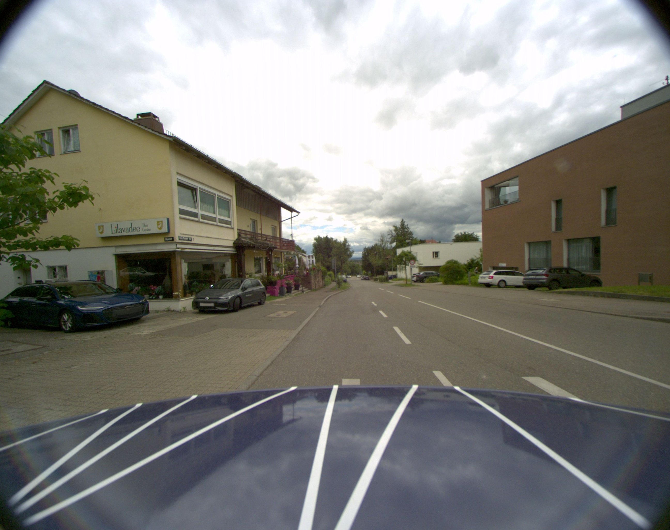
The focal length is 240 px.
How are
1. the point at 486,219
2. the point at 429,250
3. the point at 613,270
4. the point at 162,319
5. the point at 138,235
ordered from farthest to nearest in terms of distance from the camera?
the point at 429,250
the point at 486,219
the point at 613,270
the point at 138,235
the point at 162,319

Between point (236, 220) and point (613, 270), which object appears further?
point (613, 270)

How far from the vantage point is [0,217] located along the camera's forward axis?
642 cm

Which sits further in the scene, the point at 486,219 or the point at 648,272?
the point at 486,219

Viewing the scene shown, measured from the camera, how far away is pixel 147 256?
9951 millimetres

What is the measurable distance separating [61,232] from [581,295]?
2477cm

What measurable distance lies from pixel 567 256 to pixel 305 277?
22.3 metres

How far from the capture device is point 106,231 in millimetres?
9989

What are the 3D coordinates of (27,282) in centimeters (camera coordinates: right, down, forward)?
(-1513, 71, 1151)

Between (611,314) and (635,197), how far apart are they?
13.0 meters

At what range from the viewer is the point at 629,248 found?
14857 mm

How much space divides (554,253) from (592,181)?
18.2 ft

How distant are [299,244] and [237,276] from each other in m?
58.0

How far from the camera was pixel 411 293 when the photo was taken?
16805mm

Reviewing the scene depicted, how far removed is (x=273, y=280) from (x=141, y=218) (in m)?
8.71

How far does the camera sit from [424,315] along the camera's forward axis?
27.2ft

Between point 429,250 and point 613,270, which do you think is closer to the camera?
point 613,270

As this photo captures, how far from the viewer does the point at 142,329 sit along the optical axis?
7621mm

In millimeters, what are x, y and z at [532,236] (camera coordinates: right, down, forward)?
(17407, -2779, 20840)

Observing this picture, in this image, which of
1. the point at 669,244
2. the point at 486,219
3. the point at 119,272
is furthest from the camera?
the point at 486,219

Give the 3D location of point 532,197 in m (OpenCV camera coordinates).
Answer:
(17.26, -6.13, 20.70)

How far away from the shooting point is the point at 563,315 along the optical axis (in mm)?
7940

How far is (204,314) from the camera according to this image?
1027 centimetres
